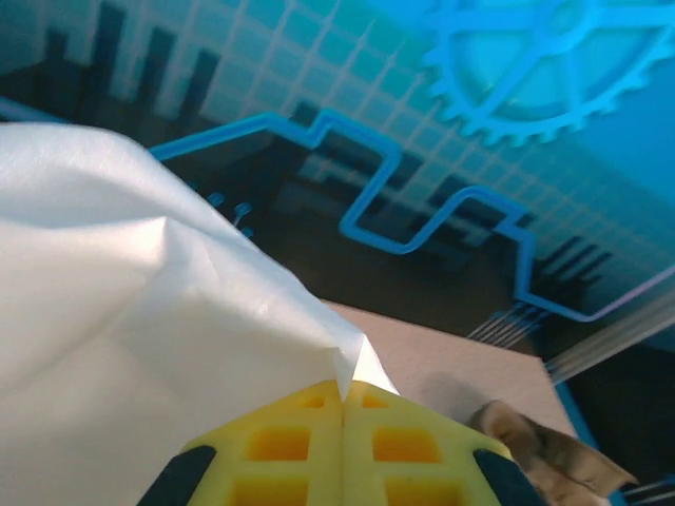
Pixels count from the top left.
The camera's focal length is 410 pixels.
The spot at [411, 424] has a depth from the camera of 70 mm.
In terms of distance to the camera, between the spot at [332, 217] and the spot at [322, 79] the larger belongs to the spot at [332, 217].
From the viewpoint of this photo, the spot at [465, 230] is 607 mm away.
